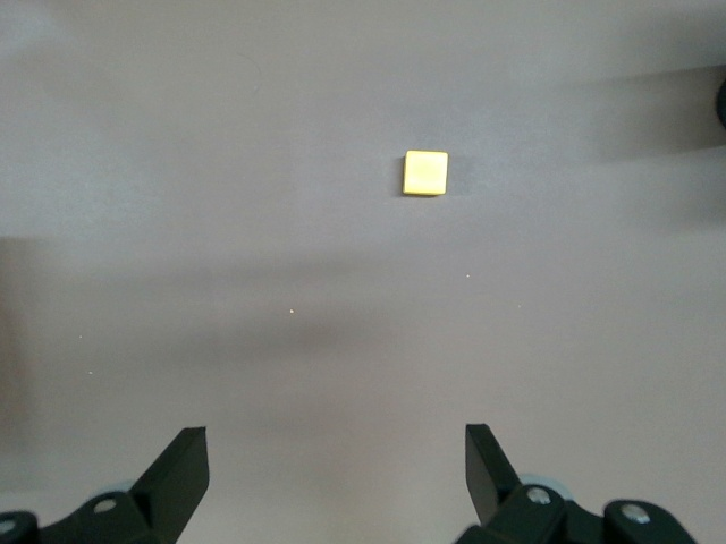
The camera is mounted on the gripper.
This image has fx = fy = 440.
- Where is the cube vertically relative to where my hand is pointing, in the wrist camera image? In inches, please. Return JSON. Count down as positive.
- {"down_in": -5.4}
- How far away along the pointing direction is the cube from the gripper fingertips? In inches, please. Return JSON.
- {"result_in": 15.0}
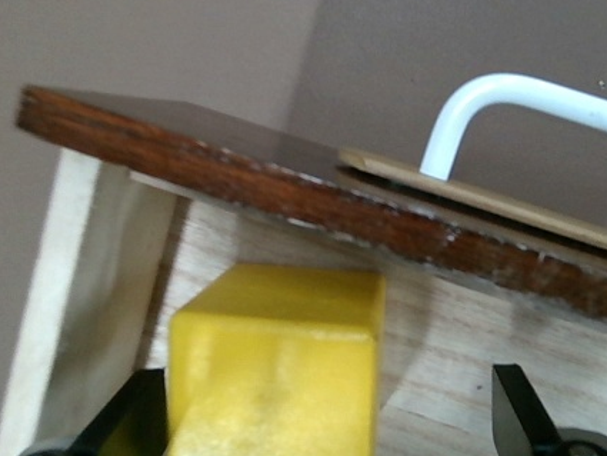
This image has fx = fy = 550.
- Where is the white U-shaped bar handle @ (593,123) vertically relative to where my hand is pointing, in the wrist camera image? In inches, please. Return JSON. Use signs: + is down.
- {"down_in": -3.0}
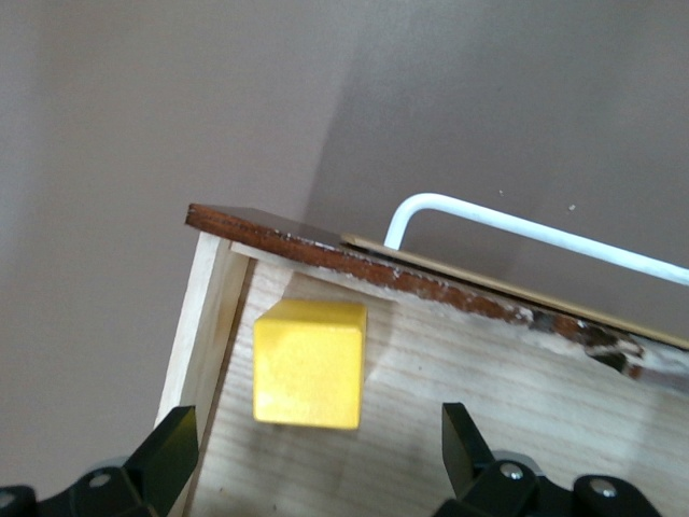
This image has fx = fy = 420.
- Where is the block vertically relative to where my hand is pointing, in the wrist camera image? In inches, please. Return JSON. Positive means down.
- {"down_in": -0.4}
